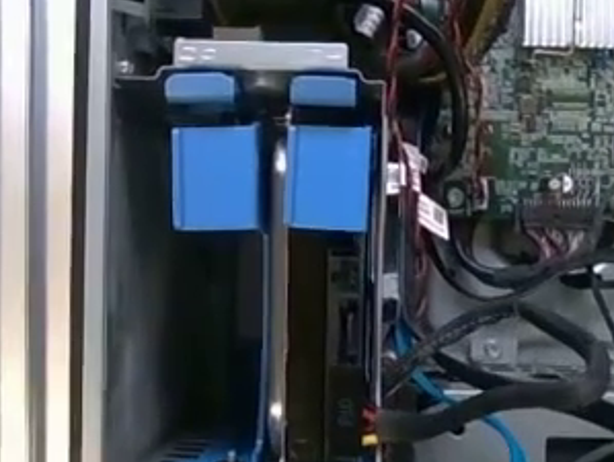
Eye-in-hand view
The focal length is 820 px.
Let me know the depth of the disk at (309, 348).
21.5 cm
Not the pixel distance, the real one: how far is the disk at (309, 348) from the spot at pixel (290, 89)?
6.8 cm
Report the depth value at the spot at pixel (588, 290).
34.9 cm
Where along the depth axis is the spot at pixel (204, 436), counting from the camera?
28.0 cm
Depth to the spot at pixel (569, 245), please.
33.8 cm
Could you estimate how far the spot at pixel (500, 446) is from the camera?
26.2 cm
